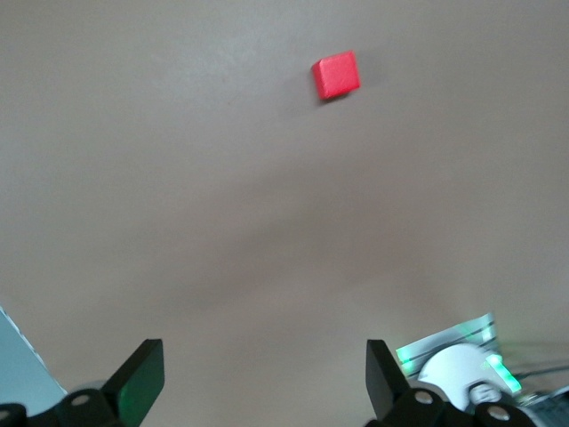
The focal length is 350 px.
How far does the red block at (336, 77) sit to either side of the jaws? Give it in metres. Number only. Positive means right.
0.076
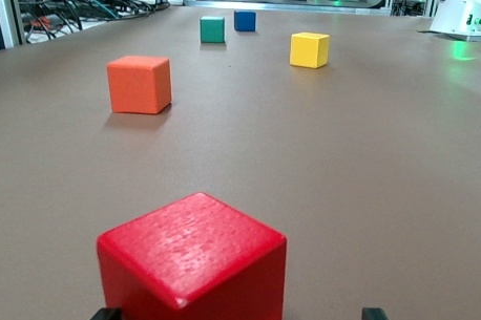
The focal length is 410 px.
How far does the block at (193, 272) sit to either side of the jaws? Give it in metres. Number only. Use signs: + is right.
-0.012
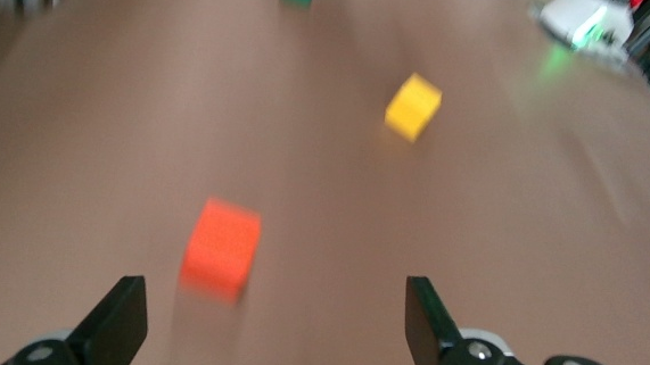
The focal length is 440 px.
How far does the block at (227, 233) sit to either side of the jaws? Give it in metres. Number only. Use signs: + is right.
-0.053
